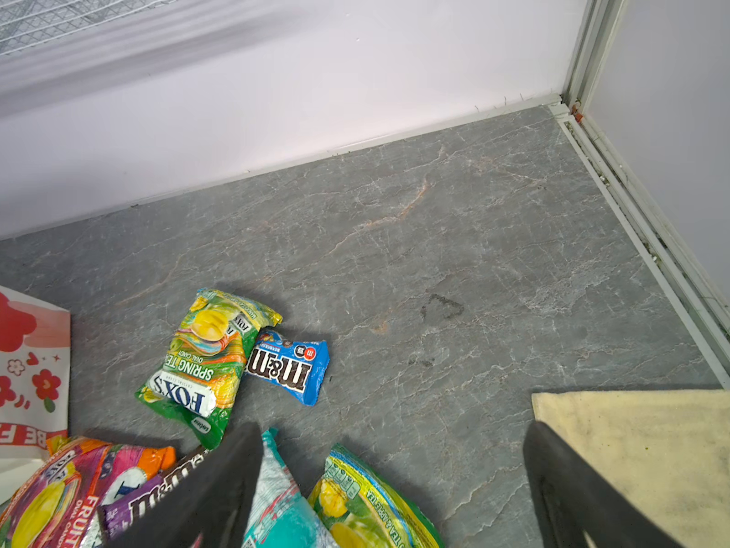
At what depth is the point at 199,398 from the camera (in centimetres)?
34.4

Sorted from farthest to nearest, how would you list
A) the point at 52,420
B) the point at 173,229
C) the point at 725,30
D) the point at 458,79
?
the point at 173,229
the point at 458,79
the point at 52,420
the point at 725,30

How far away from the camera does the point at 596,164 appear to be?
41.0cm

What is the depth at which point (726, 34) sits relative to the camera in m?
0.253

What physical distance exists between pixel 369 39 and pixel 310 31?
82mm

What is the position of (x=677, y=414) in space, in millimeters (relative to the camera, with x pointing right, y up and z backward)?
(272, -114, -246)

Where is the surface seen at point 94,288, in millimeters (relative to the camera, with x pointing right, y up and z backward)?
(-419, -20, -523)

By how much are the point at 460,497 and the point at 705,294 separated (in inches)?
13.70

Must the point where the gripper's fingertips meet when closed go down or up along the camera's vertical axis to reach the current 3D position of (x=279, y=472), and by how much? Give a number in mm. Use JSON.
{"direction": "down", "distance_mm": 118}

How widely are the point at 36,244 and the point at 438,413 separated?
2.492 ft

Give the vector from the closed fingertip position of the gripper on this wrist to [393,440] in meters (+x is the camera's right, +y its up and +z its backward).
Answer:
(0.022, -0.106, -0.212)

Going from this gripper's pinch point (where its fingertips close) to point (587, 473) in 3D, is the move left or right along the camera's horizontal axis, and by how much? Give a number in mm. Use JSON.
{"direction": "right", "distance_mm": 44}

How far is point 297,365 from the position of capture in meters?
0.344

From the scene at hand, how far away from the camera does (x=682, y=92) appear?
1.001ft

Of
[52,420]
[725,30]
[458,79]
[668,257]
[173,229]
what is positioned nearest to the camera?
[725,30]

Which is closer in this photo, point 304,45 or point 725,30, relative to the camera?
point 725,30

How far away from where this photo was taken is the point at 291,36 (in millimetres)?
420

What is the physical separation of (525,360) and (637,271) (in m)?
0.161

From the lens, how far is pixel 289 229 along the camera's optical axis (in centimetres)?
47.6

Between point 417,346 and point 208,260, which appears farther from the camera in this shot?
point 208,260

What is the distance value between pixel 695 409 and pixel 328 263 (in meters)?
0.401

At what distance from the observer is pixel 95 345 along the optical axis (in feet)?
1.539

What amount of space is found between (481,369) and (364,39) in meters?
0.434

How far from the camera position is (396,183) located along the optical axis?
1.525 feet

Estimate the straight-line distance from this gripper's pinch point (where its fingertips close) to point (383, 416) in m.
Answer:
0.242

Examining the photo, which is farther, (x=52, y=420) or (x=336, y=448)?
(x=52, y=420)

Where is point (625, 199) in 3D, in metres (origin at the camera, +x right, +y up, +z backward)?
(0.345, 0.092, -0.373)
